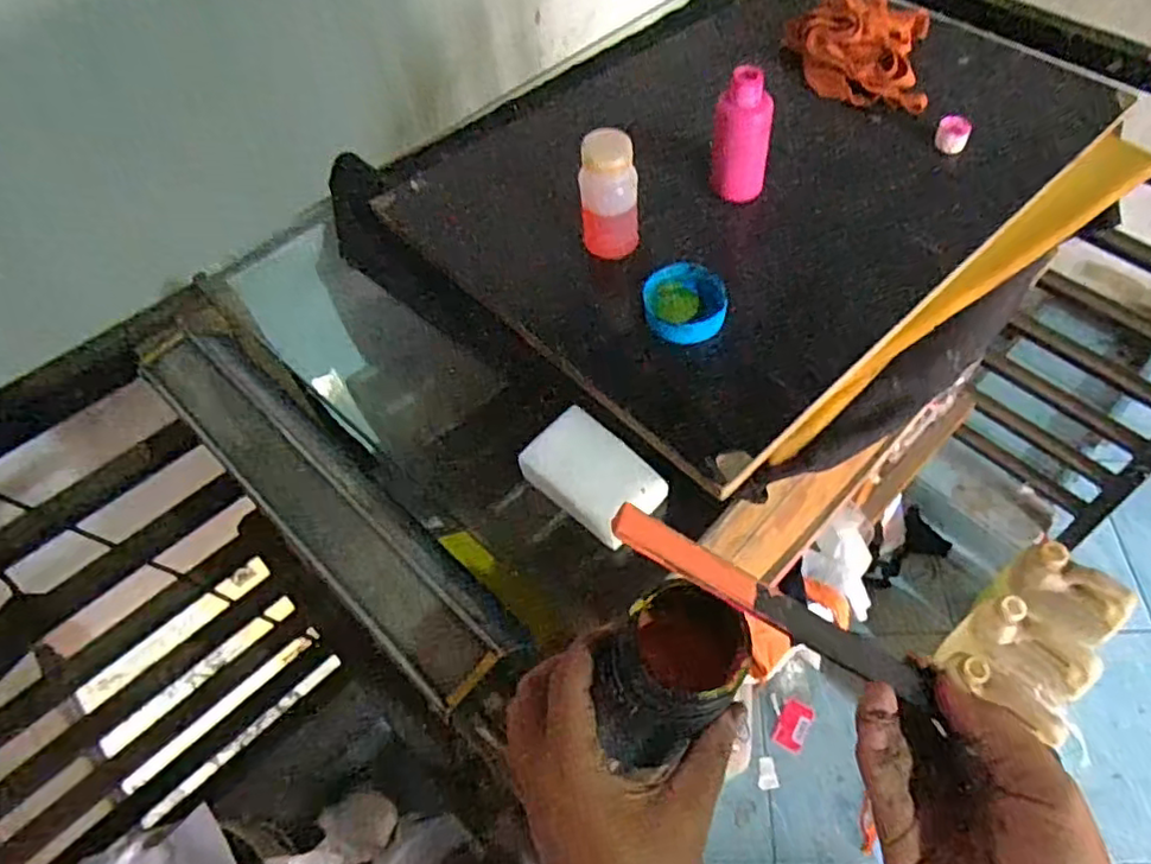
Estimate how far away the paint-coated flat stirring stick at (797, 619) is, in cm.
28.3
